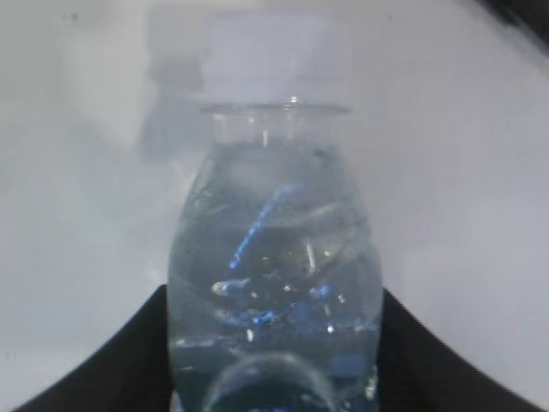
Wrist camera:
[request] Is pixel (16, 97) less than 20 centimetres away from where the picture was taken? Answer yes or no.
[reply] yes
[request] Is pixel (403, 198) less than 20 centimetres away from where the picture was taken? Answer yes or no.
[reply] yes
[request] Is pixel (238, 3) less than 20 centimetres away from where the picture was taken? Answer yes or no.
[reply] yes
